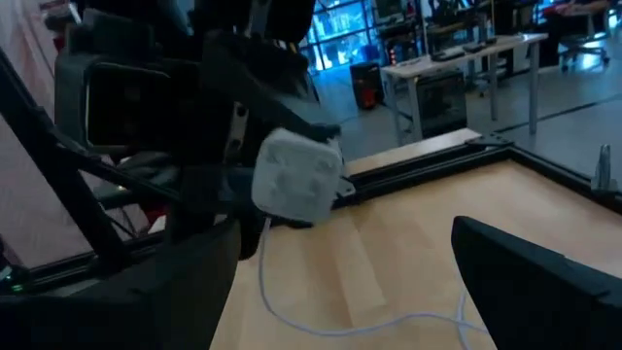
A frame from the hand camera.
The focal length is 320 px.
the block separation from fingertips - 3 centimetres
